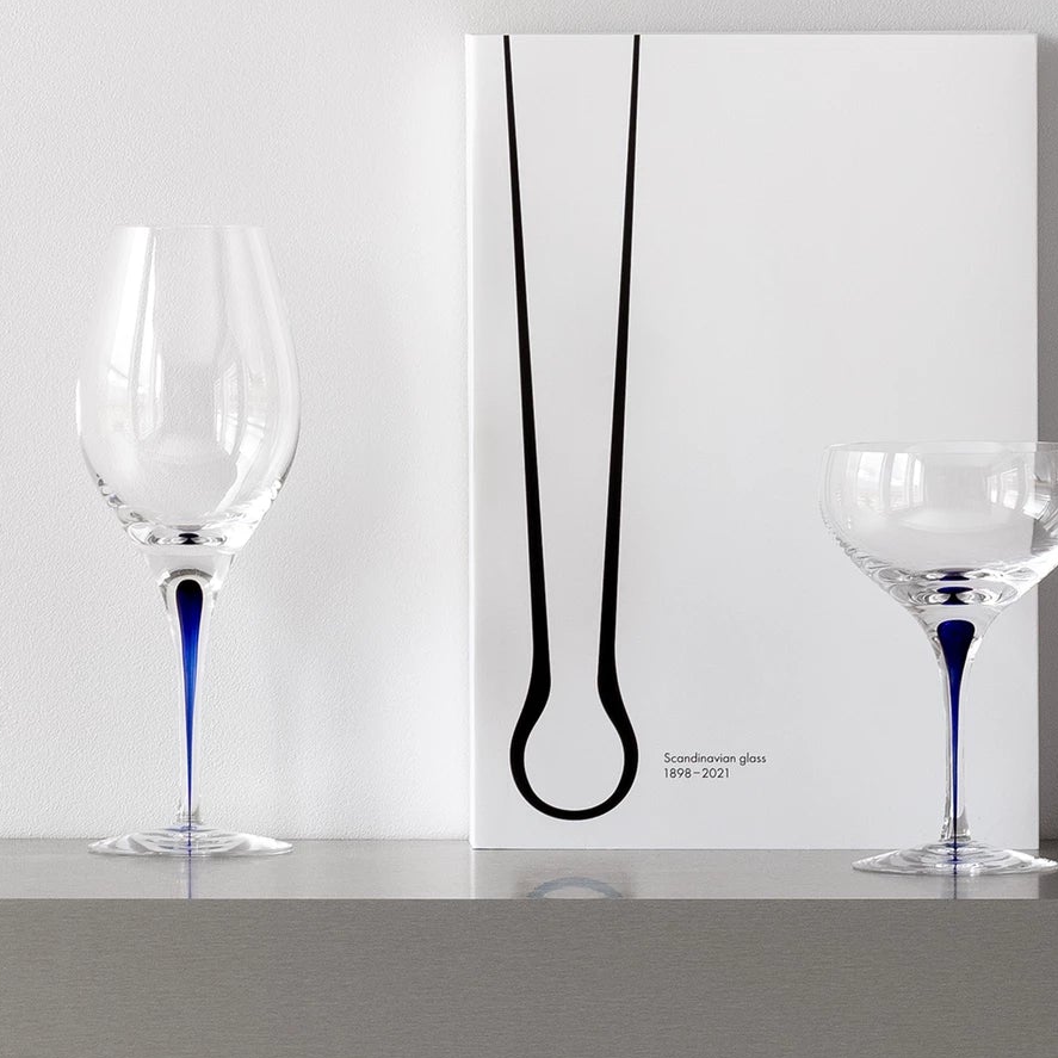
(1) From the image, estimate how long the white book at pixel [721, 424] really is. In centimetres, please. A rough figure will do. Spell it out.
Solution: Twenty-nine centimetres
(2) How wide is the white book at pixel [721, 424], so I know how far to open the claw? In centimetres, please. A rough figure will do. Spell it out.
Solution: Twenty centimetres
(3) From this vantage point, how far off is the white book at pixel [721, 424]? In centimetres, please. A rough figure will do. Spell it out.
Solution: One hundred fifty-nine centimetres
